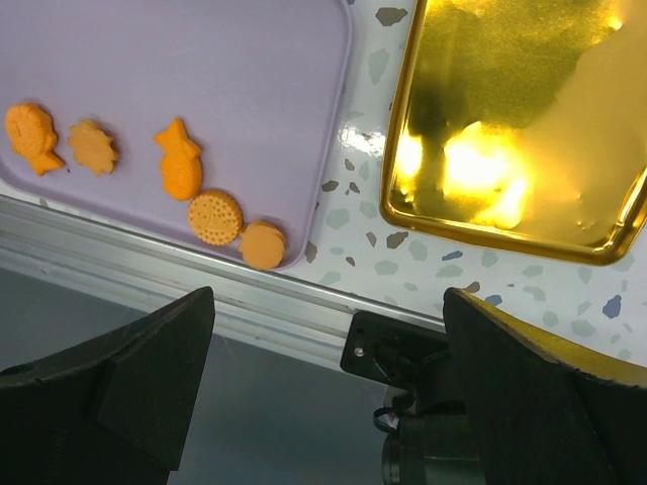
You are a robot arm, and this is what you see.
- When the gold tray at (516, 152) is moved to the lavender tray at (250, 71), does it go right or left in the photo?
= left
- The gold tray at (516, 152) won't move. To reach it, does the lavender tray at (250, 71) go up or down in the image?
= down
